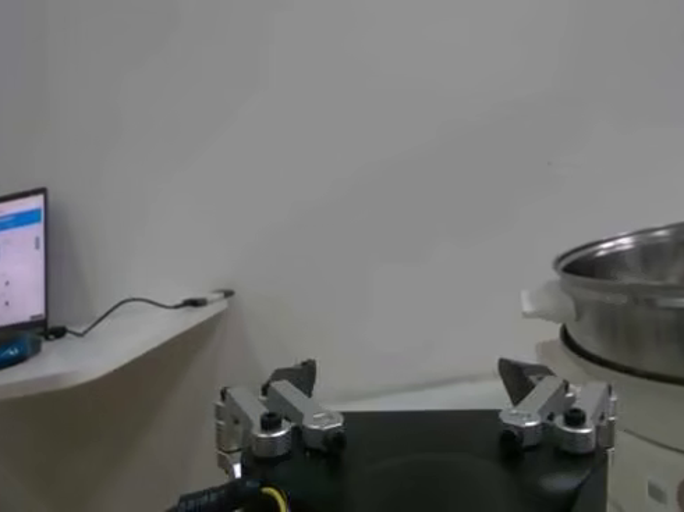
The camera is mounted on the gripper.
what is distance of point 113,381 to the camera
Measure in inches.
The camera is 34.1 in from point 113,381.
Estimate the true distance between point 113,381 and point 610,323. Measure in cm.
Around 83.7 cm.
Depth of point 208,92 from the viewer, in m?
Its depth is about 0.773 m.
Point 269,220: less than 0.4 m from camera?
No
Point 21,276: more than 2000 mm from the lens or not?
No
